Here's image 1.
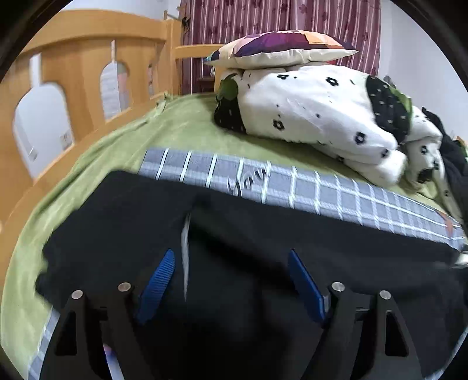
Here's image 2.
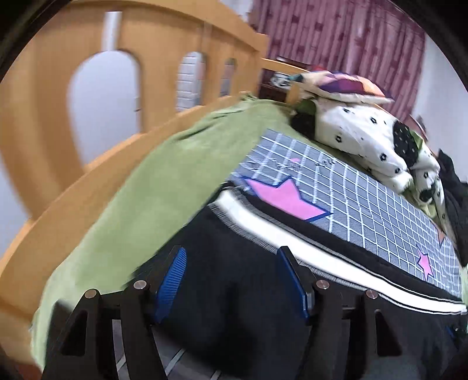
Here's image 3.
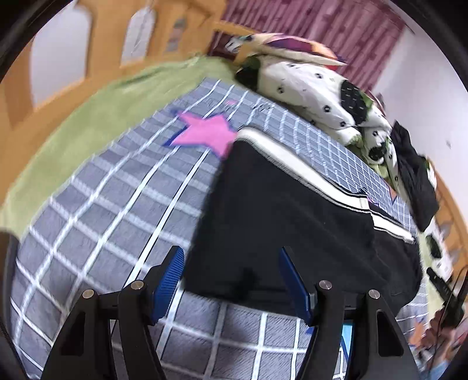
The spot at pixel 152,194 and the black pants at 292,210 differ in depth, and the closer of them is the spot at pixel 152,194.
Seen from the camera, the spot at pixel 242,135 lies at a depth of 26.8 cm.
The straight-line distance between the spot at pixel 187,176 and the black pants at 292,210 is 14.4 cm.
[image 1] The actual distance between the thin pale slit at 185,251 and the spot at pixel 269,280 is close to 9.1 cm.
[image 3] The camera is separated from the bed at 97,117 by 21.9 cm.
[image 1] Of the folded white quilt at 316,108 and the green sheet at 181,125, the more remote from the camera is the green sheet.
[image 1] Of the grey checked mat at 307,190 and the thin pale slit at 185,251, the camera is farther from the grey checked mat.
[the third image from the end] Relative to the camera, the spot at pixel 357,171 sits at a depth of 34.1 cm.
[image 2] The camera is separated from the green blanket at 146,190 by 26.1 cm.
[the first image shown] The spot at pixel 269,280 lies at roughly 16.4 cm from the camera.
